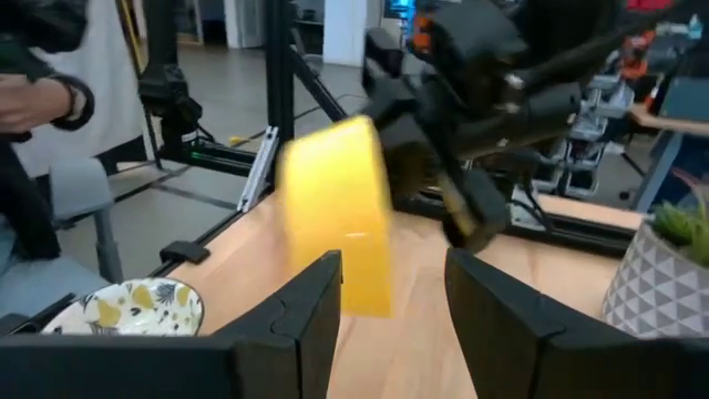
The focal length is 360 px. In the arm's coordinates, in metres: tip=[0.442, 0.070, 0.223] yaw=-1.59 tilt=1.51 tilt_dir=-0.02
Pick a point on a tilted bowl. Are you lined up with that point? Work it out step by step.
Tilted bowl: at (144, 308)
Where the gripper would land if it went straight down: below the image
Offset right in the image ≈ -0.199 m
Offset up in the image ≈ 0.171 m
Image right, in the arm's axes = (cos(yaw), sin(yaw)) = (cos(-1.59), sin(-1.59)) = (-0.019, -1.000)
Image up, in the arm's axes = (-sin(yaw), cos(yaw)) = (1.000, -0.019)
Move = offset right × image right + offset up × image up = -0.199 × (-0.019, -1.000) + 0.171 × (1.000, -0.019) = (0.175, 0.196) m
New position = tip + move = (0.442, 0.070) + (0.175, 0.196) = (0.617, 0.266) m
Distance to move = √(0.175² + 0.196²) = 0.263 m
Lined up (within 0.02 m)? 0.263 ≥ 0.02, so no
